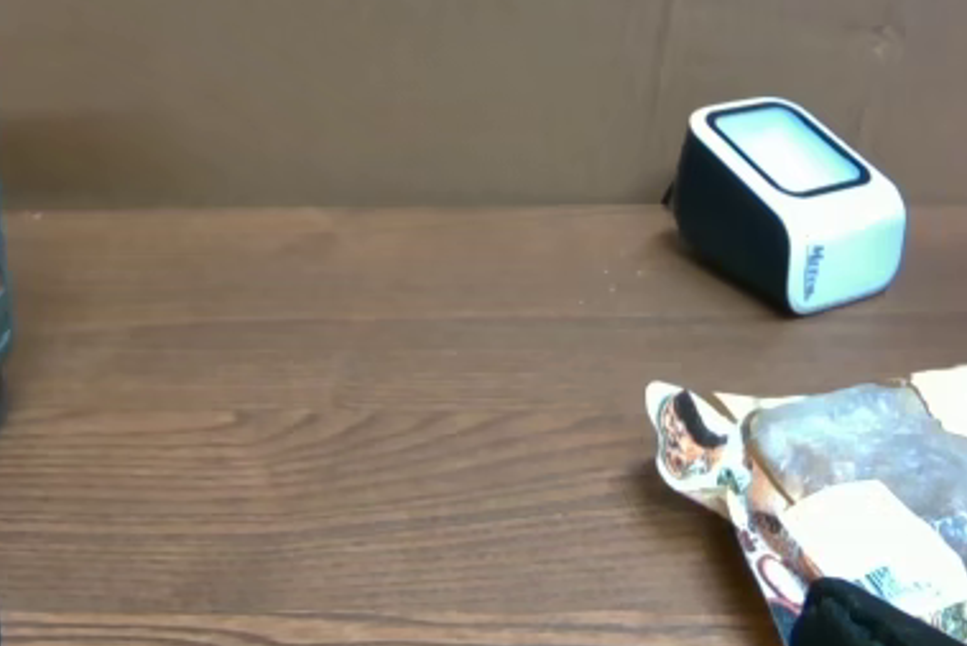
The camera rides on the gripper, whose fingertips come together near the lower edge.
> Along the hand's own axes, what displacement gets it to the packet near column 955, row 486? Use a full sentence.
Go 20.9 cm to the right, 11.1 cm down and 17.1 cm forward.
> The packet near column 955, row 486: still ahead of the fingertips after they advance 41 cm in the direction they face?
no
